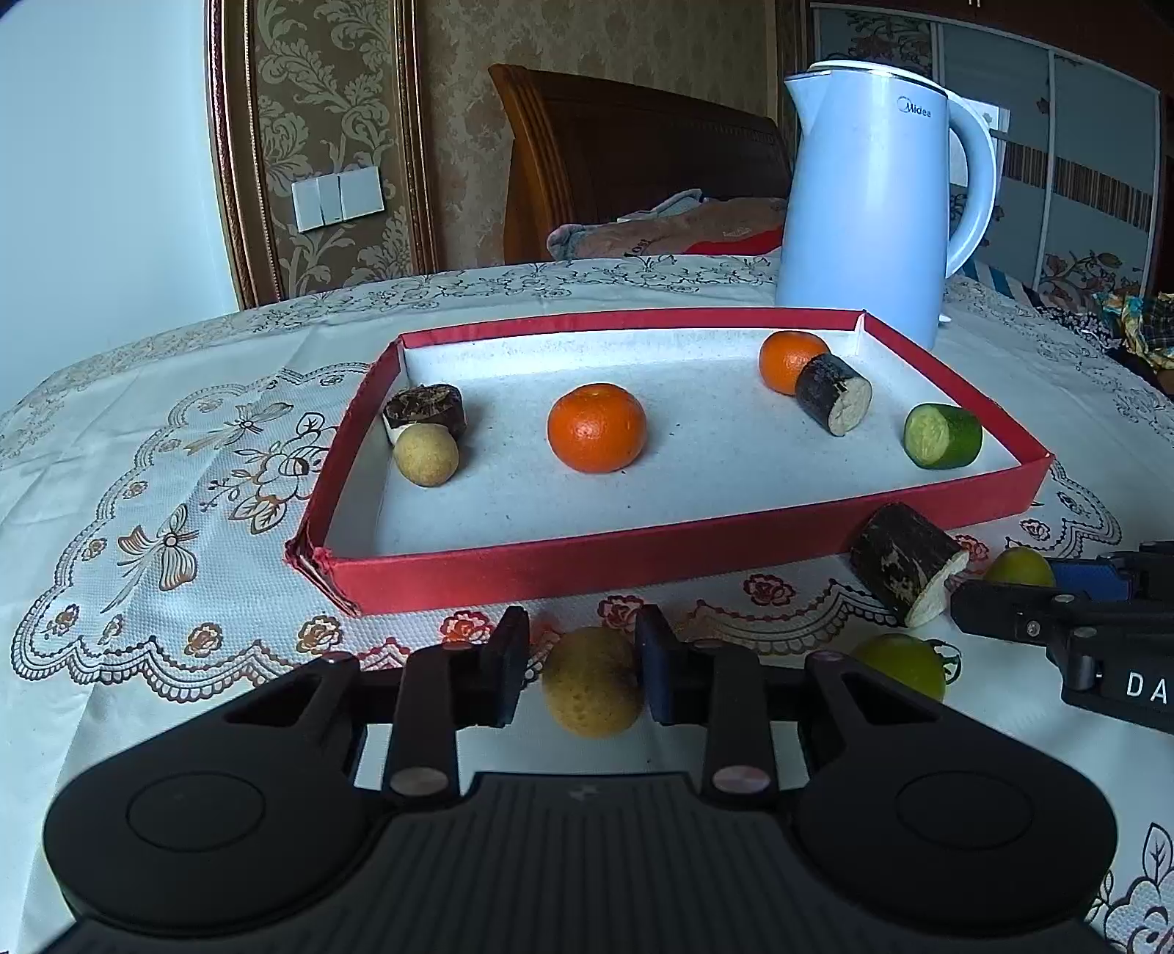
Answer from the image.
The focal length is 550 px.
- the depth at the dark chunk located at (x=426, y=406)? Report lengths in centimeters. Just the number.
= 25.3
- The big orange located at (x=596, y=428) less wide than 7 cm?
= yes
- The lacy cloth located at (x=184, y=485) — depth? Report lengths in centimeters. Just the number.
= 25.2
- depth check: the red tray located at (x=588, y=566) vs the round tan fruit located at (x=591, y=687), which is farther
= red tray
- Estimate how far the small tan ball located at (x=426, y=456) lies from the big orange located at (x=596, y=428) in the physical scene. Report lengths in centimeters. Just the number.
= 7.3
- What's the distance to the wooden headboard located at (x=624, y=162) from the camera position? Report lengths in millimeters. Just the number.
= 1254
